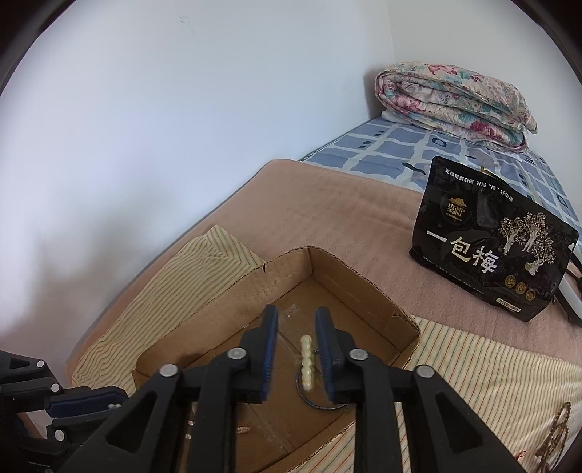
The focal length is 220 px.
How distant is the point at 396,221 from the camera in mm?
354

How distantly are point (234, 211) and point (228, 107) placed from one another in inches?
9.18

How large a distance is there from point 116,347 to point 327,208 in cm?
45.3

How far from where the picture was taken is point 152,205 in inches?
14.24

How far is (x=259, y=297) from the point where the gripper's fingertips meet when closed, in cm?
13.8

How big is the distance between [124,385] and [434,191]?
50.7 centimetres

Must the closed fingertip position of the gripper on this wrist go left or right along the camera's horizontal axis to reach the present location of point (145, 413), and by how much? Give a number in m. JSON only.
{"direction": "left", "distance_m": 0.048}

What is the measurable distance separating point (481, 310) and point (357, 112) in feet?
2.838

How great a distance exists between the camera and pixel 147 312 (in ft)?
0.989

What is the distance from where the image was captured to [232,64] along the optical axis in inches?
13.30

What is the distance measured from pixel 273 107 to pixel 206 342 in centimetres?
53.3

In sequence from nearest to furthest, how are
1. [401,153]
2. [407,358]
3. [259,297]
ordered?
1. [407,358]
2. [259,297]
3. [401,153]

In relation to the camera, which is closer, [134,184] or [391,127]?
[134,184]

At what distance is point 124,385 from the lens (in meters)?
0.217

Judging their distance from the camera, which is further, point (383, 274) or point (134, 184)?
point (134, 184)

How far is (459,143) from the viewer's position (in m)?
0.603

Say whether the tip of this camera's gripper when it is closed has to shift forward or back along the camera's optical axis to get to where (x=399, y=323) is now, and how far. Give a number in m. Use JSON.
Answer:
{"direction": "forward", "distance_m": 0.056}

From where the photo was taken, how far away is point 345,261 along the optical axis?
0.313m

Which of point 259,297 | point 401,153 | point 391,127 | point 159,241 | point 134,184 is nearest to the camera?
point 259,297

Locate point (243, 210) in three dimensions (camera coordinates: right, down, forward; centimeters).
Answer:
(-9.9, -8.6, 44.0)

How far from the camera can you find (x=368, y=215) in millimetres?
374

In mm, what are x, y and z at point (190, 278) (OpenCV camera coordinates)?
(-164, 41, 332)

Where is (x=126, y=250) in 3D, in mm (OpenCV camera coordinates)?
(-323, -4, 346)

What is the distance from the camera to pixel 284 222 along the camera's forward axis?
394 mm

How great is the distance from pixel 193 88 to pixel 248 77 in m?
0.141

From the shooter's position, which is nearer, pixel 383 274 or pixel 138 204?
pixel 383 274

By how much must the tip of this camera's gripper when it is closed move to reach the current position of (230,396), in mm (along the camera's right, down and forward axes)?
(-20, 8, -72)
